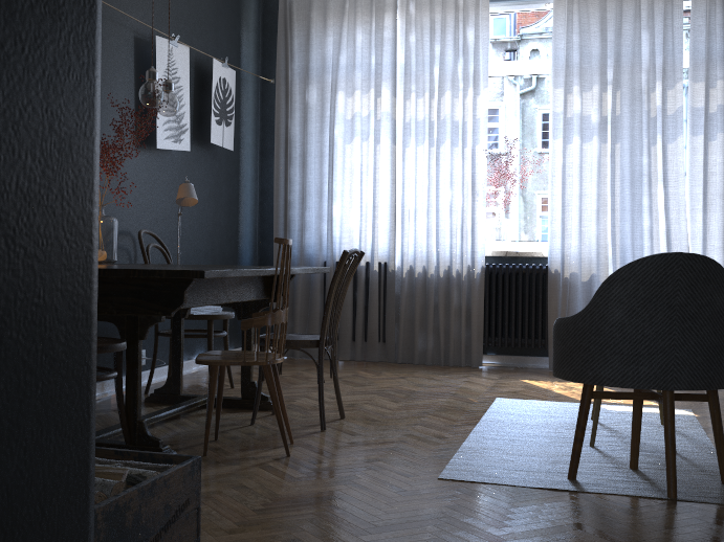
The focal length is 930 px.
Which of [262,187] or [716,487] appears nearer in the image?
[716,487]

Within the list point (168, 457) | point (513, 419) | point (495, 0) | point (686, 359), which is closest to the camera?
point (168, 457)

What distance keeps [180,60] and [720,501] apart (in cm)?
398

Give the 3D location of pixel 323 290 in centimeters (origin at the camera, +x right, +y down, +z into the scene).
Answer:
(-30, 15, 703)

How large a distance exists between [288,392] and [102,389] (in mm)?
1038

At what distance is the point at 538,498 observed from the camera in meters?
3.09

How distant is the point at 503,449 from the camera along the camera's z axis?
3.84m

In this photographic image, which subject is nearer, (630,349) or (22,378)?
(22,378)

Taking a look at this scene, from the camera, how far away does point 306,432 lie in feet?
13.4

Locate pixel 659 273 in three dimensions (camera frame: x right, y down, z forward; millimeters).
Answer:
(960, 8, 3086)

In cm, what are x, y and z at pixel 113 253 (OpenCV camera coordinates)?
(-120, -8, 443)

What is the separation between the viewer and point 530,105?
275 inches

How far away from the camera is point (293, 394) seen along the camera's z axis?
204 inches

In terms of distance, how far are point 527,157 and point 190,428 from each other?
3833mm

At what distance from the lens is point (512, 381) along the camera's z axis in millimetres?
6005

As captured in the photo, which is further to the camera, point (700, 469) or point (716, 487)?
point (700, 469)

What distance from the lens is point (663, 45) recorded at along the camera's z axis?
636 cm

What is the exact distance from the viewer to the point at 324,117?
276 inches

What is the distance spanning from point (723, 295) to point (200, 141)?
3.92 meters

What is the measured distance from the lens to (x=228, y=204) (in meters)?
6.71

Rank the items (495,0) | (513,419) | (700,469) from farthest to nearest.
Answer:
(495,0) > (513,419) > (700,469)

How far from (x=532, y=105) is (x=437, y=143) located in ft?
2.73

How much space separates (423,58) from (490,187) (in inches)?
43.2
